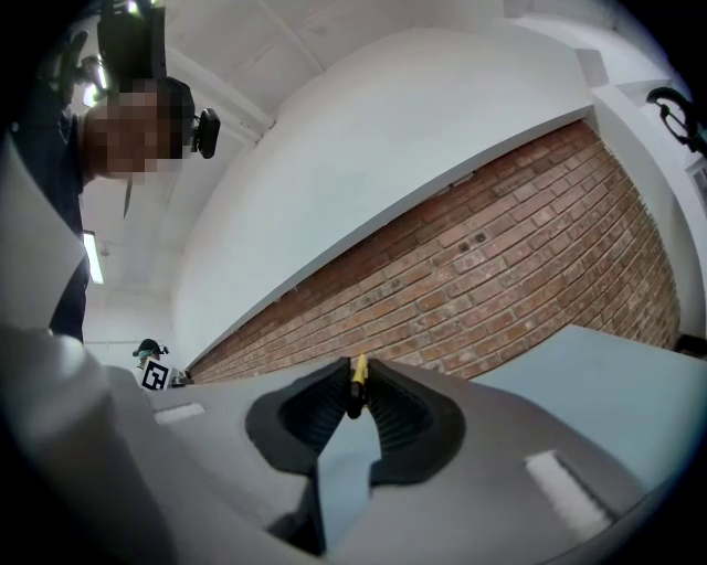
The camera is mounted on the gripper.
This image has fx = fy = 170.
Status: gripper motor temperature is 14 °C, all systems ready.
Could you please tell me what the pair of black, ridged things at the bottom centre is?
They look like the fingers of a gripper.
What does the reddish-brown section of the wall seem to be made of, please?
Bricks.
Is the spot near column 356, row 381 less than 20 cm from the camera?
Yes
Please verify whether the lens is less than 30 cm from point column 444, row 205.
No
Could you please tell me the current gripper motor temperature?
14 °C.
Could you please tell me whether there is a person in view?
Yes, there is a person at the upper left.
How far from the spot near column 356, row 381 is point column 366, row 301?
58.6 cm
